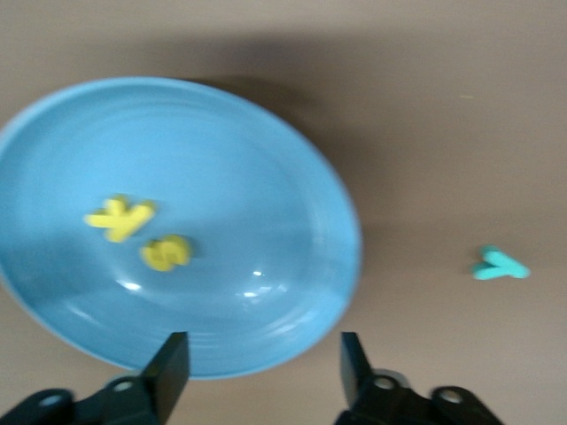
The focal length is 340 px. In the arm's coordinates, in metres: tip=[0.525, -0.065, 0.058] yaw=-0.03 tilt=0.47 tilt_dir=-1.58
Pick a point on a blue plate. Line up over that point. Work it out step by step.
Blue plate: pixel (236, 183)
Spot straight below the gripper: (268, 267)
Offset right in the picture ≈ -0.014 m
Offset up in the picture ≈ 0.057 m
Picture right, in the arm's axes = (cos(yaw), sin(yaw)) = (cos(-0.03), sin(-0.03)) = (1.000, -0.030)
Picture up, in the arm's axes = (-sin(yaw), cos(yaw)) = (0.030, 1.000)
Move = offset right · picture right + offset up · picture up = -0.014 · (1.000, -0.030) + 0.057 · (0.030, 1.000) = (-0.012, 0.057) m
Goal = tip + move = (0.525, -0.065) + (-0.012, 0.057) = (0.513, -0.008) m
Distance to move = √((-0.012)² + 0.057²) = 0.058 m
Already lined up (within 0.02 m)? 0.058 ≥ 0.02, so no
